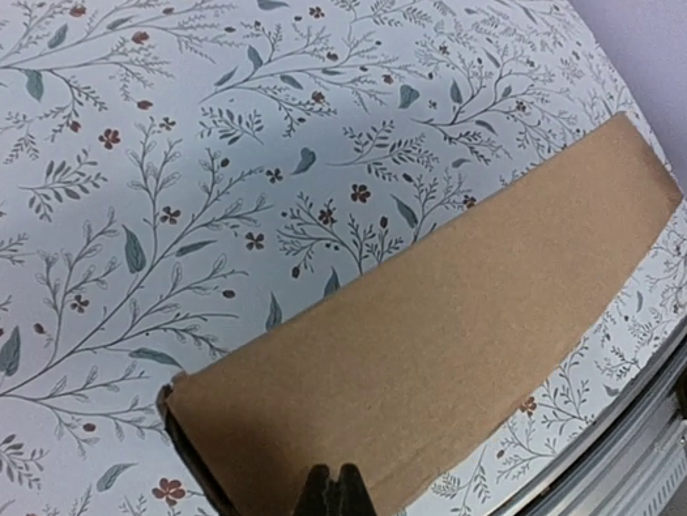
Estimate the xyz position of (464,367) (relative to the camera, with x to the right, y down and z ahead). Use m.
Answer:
(0.035, 0.032, 0.123)

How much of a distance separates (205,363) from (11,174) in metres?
0.20

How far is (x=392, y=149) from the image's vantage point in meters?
0.37

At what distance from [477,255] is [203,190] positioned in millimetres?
226

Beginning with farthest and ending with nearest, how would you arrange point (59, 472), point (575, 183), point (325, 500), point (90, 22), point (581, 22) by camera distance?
point (581, 22)
point (90, 22)
point (59, 472)
point (575, 183)
point (325, 500)

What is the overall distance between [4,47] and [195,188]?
0.23m

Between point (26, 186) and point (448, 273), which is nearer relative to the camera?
point (448, 273)

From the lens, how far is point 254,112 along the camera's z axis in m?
0.34

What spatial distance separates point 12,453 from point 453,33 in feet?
1.85

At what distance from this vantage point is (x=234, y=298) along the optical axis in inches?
11.49

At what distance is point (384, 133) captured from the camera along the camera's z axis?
14.72 inches

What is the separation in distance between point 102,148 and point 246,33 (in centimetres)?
16.8

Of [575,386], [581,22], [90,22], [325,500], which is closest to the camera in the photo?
[325,500]

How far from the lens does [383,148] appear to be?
369 millimetres

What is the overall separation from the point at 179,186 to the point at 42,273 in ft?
0.38

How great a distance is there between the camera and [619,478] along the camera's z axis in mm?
356

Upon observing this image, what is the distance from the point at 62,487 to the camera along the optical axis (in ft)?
0.71

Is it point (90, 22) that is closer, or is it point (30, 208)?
point (30, 208)

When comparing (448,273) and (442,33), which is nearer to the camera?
(448,273)

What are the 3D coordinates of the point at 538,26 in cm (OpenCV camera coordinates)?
(27.8, -32.6, 53.2)

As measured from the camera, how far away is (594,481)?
13.62 inches

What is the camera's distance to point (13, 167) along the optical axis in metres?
0.26

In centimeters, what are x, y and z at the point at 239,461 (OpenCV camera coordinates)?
(-2.5, 5.0, 9.9)
